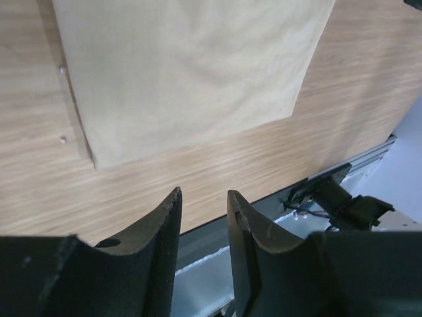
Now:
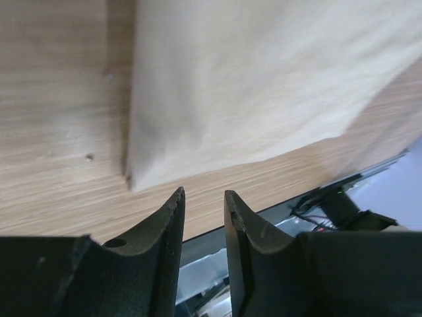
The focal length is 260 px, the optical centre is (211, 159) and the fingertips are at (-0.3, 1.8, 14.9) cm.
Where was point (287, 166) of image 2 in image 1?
[257, 152]
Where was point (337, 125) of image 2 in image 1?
[282, 105]
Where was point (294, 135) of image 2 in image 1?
[236, 115]
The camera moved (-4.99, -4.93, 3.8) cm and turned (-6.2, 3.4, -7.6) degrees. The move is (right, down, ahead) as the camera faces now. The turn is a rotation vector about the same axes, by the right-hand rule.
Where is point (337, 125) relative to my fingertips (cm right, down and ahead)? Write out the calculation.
Match in image 1: (282, 105)
Lens distortion: small
Corrected for the turn = (282, 105) rotated by (6.2, -3.4, 7.6) degrees = (276, 85)
Parallax in x = 276 - 337 = -61 px
Pixels from centre = 276 - 211 = 65 px
Depth = (focal length × move right - pixels from centre × move ahead) / parallax = (260 × (-4.99) - 65 × 3.8) / (-61) = (-1297.4 - 247) / (-61) = -1544.4 / (-61) = 25.3 cm
Right of the camera = (x - centre x) × depth / focal length = (337 - 211) × 25.3 / 260 = 12.3 cm
Down from the camera = (y - centre y) × depth / focal length = (125 - 159) × 25.3 / 260 = -3.3 cm
Offset = (right, down, depth) - fingertips = (12.3, -3.3, 25.3) - (-0.3, 1.8, 14.9) = (12.6, -5.1, 10.4) cm
Between the fingers? no
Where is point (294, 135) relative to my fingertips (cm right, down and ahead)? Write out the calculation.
Match in image 1: (236, 115)
Lens distortion: small
Corrected for the turn = (236, 115) rotated by (6.2, -3.4, 7.6) degrees = (229, 89)
Parallax in x = 229 - 294 = -65 px
Pixels from centre = 229 - 211 = 18 px
Depth = (focal length × move right - pixels from centre × move ahead) / parallax = (260 × (-4.99) - 18 × 3.8) / (-65) = (-1297.4 - 68.4) / (-65) = -1365.8 / (-65) = 21.0 cm
Right of the camera = (x - centre x) × depth / focal length = (294 - 211) × 21.0 / 260 = 6.7 cm
Down from the camera = (y - centre y) × depth / focal length = (135 - 159) × 21.0 / 260 = -1.9 cm
Offset = (right, down, depth) - fingertips = (6.7, -1.9, 21.0) - (-0.3, 1.8, 14.9) = (7.0, -3.7, 6.1) cm
Between the fingers? no
